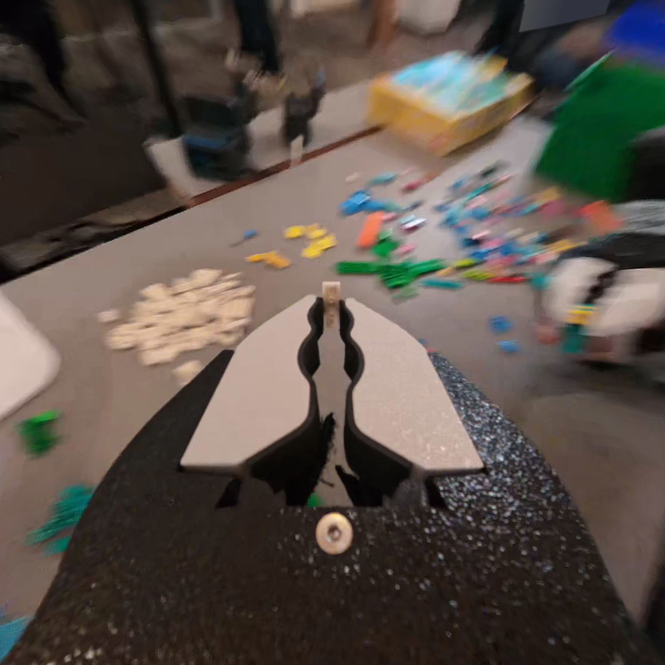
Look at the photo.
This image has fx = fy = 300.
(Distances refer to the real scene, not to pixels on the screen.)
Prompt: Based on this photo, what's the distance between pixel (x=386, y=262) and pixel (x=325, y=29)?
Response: 4229 mm

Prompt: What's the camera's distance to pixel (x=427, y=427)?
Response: 72 mm

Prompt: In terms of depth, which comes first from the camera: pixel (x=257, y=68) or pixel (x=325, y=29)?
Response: pixel (x=257, y=68)

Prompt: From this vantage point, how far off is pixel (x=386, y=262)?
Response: 382 mm

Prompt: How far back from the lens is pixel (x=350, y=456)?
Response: 77 mm

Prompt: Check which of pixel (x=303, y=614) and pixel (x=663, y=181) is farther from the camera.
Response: pixel (x=663, y=181)

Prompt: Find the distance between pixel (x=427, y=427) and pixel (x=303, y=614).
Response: 43 mm

